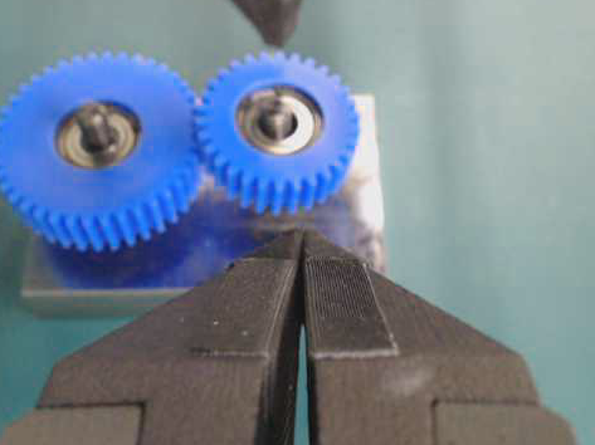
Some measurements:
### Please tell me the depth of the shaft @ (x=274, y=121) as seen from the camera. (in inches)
about 11.6 inches

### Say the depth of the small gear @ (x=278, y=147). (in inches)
about 11.7 inches

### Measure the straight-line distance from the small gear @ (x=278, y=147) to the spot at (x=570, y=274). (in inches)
about 5.7 inches

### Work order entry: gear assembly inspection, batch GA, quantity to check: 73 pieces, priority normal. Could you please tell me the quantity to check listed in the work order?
The work order lists 73 pieces to check.

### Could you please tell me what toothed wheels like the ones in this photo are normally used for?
They are normally used to pass rotation and torque from one shaft to another.

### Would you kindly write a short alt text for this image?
A dark gripper points toward two blue gears mounted on a shiny metal block.

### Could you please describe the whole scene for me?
Two blue gears with metal centres sit side by side on a shiny metal base, which rests on a greenish surface. Dark gripper jaws reach in from the bottom of the view, and a dark pointed part is partly visible at the top.

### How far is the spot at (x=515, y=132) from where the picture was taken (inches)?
about 15.1 inches

